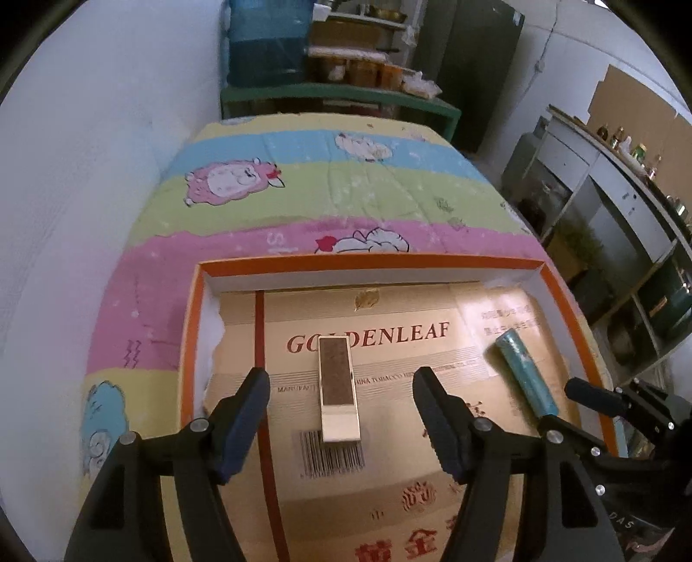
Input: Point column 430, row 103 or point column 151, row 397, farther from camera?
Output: Point column 430, row 103.
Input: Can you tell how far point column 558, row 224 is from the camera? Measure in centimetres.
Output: 91.6 centimeters.
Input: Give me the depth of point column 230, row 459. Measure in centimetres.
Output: 6.5 centimeters.
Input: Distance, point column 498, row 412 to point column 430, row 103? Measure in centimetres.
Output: 93.8 centimeters.
